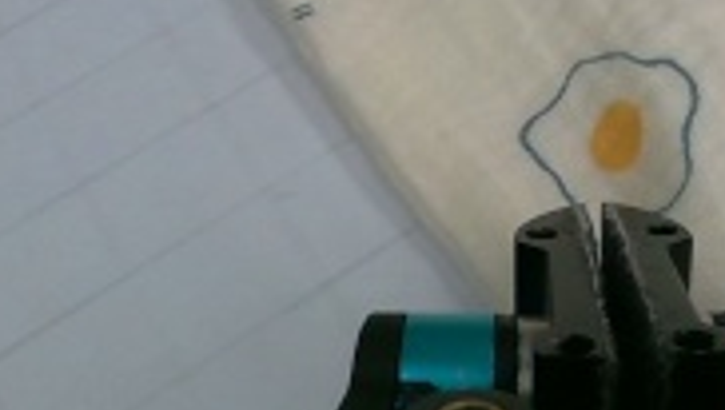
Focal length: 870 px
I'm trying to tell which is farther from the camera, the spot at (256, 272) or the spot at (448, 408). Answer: the spot at (256, 272)
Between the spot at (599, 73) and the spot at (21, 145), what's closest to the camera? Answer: the spot at (599, 73)
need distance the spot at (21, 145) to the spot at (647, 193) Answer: approx. 10.0 centimetres
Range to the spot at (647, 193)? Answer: approx. 11.7 centimetres
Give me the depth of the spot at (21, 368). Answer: approx. 13.1 centimetres
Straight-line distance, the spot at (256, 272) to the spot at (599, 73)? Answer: approx. 5.9 centimetres
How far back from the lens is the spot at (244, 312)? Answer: approx. 12.6 centimetres
